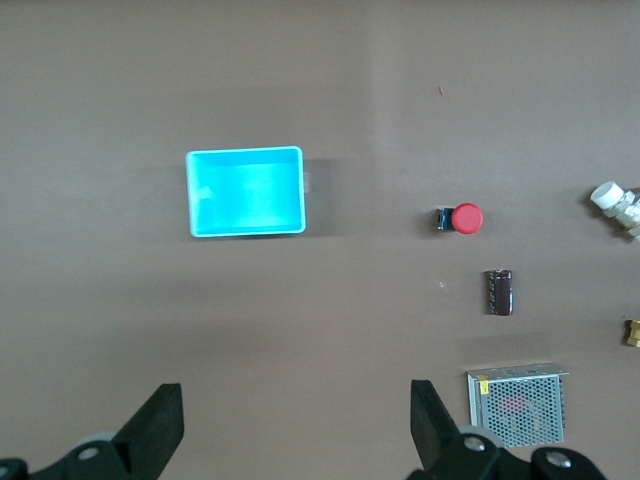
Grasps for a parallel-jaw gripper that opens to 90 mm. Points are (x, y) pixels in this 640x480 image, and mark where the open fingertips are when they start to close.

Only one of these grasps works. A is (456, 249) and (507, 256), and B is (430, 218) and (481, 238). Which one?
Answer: B

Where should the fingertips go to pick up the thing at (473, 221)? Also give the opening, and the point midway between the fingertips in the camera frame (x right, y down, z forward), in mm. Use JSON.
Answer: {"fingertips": [[460, 195], [460, 241]], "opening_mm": 59, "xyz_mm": [179, -34, 506]}

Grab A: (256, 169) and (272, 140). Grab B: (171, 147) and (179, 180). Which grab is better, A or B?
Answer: A

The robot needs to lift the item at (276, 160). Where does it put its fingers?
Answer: [[235, 140], [241, 172]]

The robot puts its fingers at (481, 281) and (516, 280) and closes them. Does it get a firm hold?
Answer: Yes

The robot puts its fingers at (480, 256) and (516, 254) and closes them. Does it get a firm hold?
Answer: No

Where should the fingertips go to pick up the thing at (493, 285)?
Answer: [[482, 291], [514, 291]]

